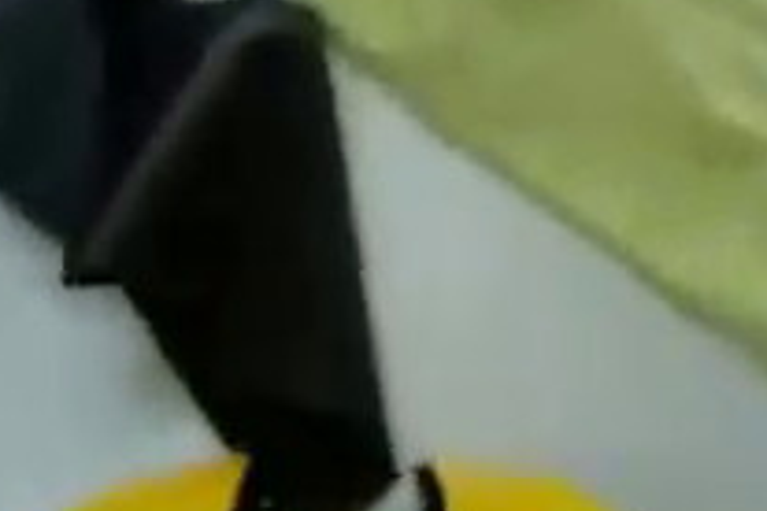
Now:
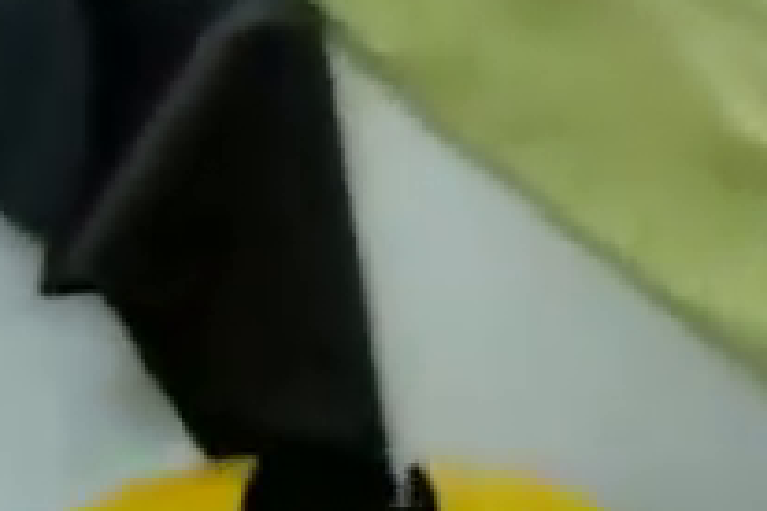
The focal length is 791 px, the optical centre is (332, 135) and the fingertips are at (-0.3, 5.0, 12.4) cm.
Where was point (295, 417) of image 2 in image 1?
[300, 395]
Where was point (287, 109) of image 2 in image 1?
[290, 116]
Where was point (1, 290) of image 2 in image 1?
[22, 286]
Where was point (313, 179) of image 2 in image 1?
[315, 182]
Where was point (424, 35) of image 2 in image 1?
[417, 36]
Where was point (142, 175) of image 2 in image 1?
[152, 180]
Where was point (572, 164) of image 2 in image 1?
[559, 150]
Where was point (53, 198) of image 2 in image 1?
[71, 201]
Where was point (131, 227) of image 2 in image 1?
[145, 225]
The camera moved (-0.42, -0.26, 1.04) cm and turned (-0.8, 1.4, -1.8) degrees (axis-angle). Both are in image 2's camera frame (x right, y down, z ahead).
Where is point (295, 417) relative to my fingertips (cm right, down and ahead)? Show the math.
Same point in image 1: (300, 395)
Lens distortion: small
With the camera's turn undone = (300, 395) rotated by (0.8, -1.4, 1.8) degrees = (273, 382)
Disparity in y = 382 - 417 = -35 px
Pixels from centre = 382 - 135 = 247 px
Depth = (focal length * move down - pixels from centre * move ahead) / disparity = (791 * (-0.26) - 247 * 1.04) / (-35) = (-205.66 - 256.88) / (-35) = -462.54 / (-35) = 13.2 cm
Right of the camera ≈ -0.6 cm
Down from the camera ≈ 4.9 cm
Offset = (right, down, depth) - fingertips = (-0.6, 4.9, 13.2) - (-0.3, 5.0, 12.4) = (-0.3, -0.1, 0.8) cm
Is that point where the fingertips would close? maybe
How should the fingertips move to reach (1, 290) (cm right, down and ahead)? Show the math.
Same point in image 1: (22, 286)
Lens distortion: large, but it has little effect on this depth
With the camera's turn undone = (22, 286) rotated by (0.8, -1.4, 1.8) degrees = (-4, 266)
Disparity in y = 266 - 290 = -24 px
Pixels from centre = 266 - 135 = 131 px
Depth = (focal length * move down - pixels from centre * move ahead) / disparity = (791 * (-0.26) - 131 * 1.04) / (-24) = (-205.66 - 136.24) / (-24) = -341.9 / (-24) = 14.2 cm
Right of the camera ≈ -6.4 cm
Down from the camera ≈ 3.0 cm
Offset = (right, down, depth) - fingertips = (-6.4, 3.0, 14.2) - (-0.3, 5.0, 12.4) = (-6.1, -2.0, 1.8) cm
Is that point where the fingertips would close? no
